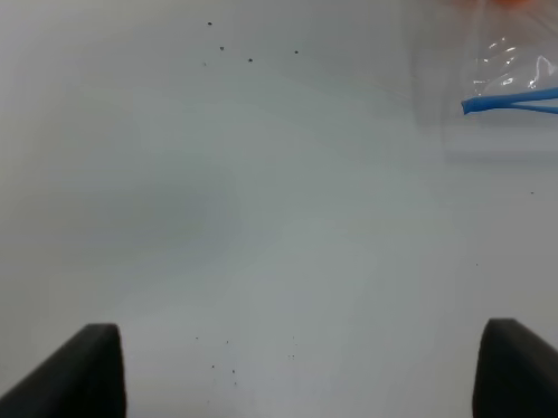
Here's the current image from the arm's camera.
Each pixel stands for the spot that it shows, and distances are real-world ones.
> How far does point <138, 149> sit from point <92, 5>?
Approx. 12.7 cm.
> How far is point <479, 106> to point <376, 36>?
Approx. 9.1 cm.
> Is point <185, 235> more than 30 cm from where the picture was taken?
Yes.
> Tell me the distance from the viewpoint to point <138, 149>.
Approx. 45.2 cm.
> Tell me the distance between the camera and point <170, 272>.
Approx. 41.8 cm.
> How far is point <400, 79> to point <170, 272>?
Approx. 21.3 cm.
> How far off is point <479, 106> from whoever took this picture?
Approx. 47.8 cm.
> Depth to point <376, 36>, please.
Approx. 50.0 cm.
